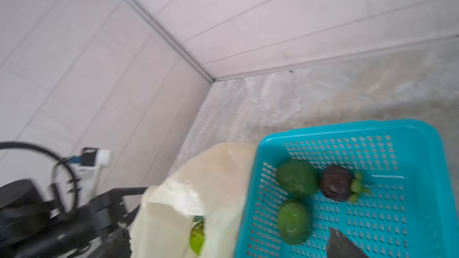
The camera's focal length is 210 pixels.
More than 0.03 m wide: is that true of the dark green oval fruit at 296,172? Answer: Yep
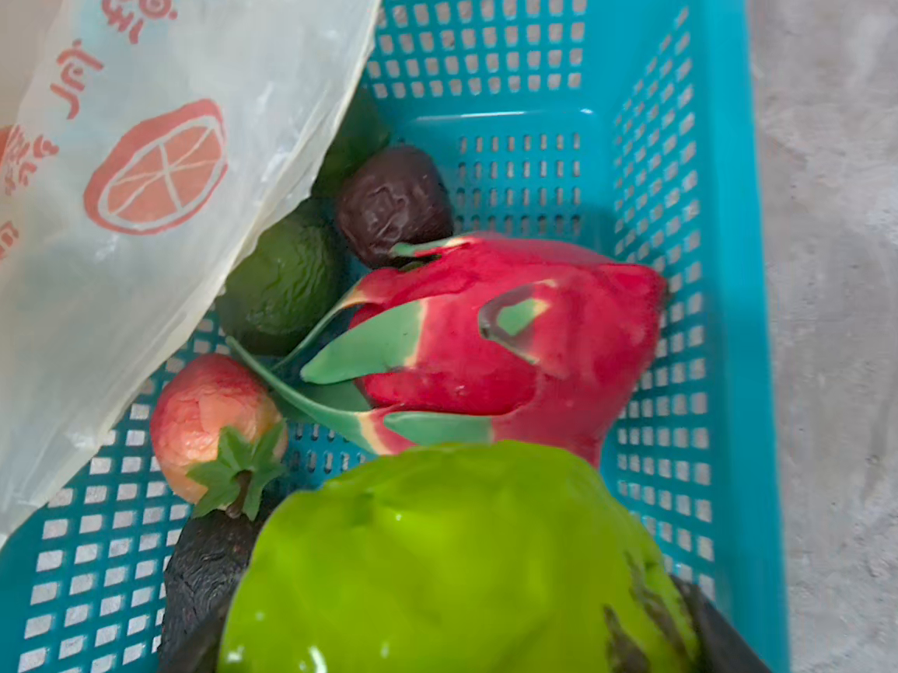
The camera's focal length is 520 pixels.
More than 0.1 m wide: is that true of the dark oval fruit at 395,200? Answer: Nope
